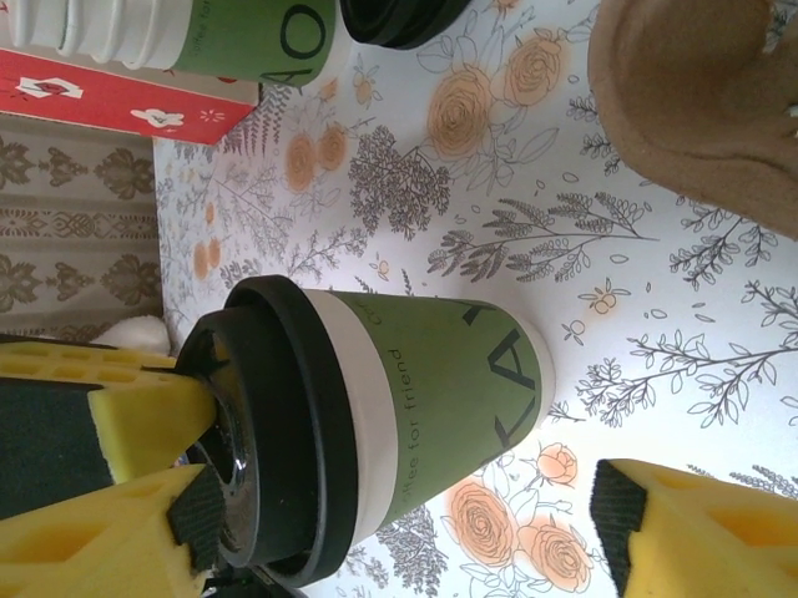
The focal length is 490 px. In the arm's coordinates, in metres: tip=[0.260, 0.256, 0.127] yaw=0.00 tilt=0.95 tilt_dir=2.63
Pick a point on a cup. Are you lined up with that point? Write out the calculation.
Cup: pixel (437, 388)
Going straight down, the gripper lands at: (663, 392)
Error right in the image ≈ -0.033 m
Error up in the image ≈ 0.008 m
Image right, in the arm's axes = (cos(yaw), sin(yaw)) = (cos(0.00), sin(0.00)) = (1.000, 0.000)
Image up, in the arm's axes = (-sin(yaw), cos(yaw)) = (0.000, 1.000)
Move = error right × image right + error up × image up = -0.033 × (1.000, 0.000) + 0.008 × (0.000, 1.000) = (-0.033, 0.008) m
Goal = tip + move = (0.260, 0.256) + (-0.033, 0.008) = (0.227, 0.264) m
Distance to move = √((-0.033)² + 0.008²) = 0.034 m
Lined up (within 0.02 m)? 0.034 ≥ 0.02, so no
